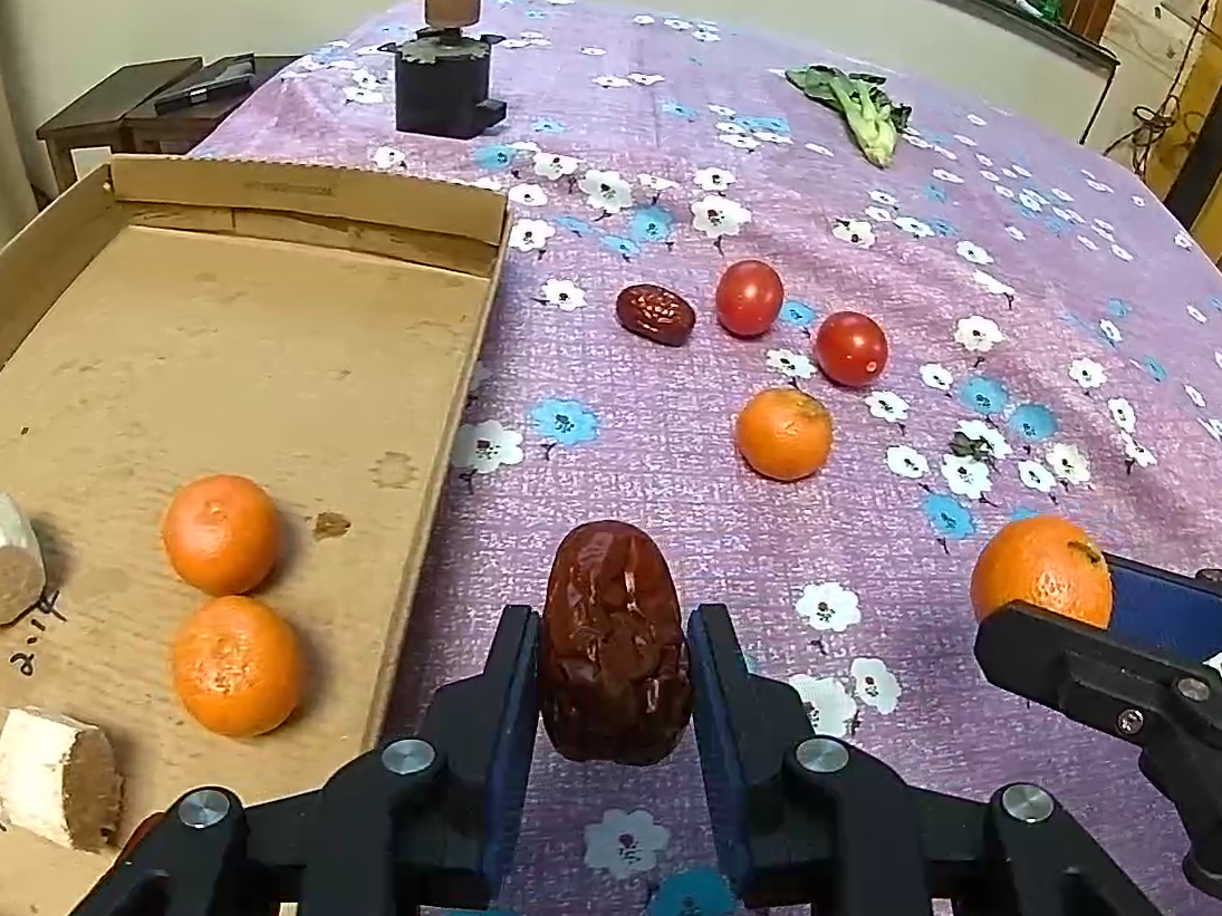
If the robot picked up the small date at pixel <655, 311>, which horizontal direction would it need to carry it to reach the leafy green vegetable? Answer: right
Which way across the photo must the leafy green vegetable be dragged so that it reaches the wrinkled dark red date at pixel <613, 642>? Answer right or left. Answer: left
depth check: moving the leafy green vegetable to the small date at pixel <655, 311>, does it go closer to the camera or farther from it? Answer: closer
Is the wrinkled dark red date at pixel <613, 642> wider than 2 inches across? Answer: No
